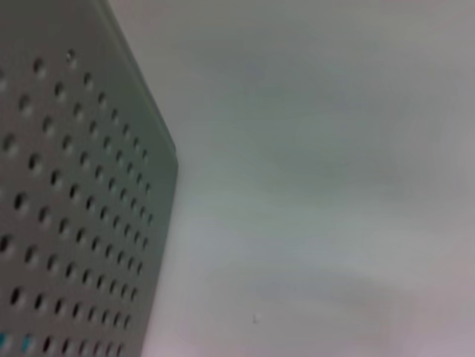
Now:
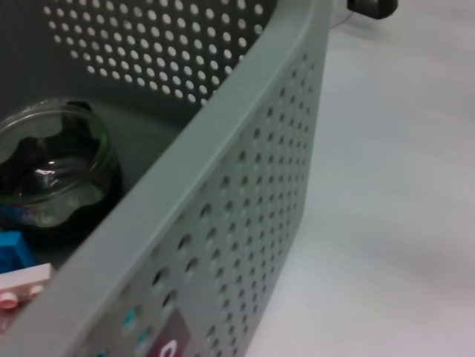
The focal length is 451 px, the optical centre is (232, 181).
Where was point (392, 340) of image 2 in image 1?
[293, 280]
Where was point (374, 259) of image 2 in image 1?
[264, 193]
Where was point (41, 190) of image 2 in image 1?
out of view
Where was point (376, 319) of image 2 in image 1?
[274, 262]
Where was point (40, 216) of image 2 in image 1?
out of view
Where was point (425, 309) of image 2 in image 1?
[322, 237]
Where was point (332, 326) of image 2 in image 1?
[231, 282]
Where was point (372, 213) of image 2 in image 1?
[256, 137]
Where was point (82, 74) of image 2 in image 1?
out of view
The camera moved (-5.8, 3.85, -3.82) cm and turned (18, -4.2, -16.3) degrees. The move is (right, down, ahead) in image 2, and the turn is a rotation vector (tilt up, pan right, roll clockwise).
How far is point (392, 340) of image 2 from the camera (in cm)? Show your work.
In image 1: (293, 280)
Lens distortion: small
Corrected for the turn = (293, 280) rotated by (-18, 4.2, 16.3) degrees = (281, 467)
Shift in y = 467 - 340 = 127 px
Pixels from centre = 467 - 181 = 286 px
Depth = (focal length * move down - pixels from centre * move ahead) / shift = (451 * 3.85 - 286 * (-3.82)) / 127 = (1736.35 - (-1092.52)) / 127 = 2828.87 / 127 = 22.3 cm
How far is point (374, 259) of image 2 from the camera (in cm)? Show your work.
In image 1: (264, 193)
Lens distortion: small
Corrected for the turn = (264, 193) rotated by (-18, 4.2, 16.3) degrees = (274, 354)
Shift in x = 274 - 374 = -100 px
Pixels from centre = 274 - 232 = 42 px
Depth = (focal length * move right - pixels from centre * move ahead) / shift = (451 * (-5.8) - 42 * (-3.82)) / (-100) = (-2615.8 - (-160.44)) / (-100) = -2455.36 / (-100) = 24.6 cm
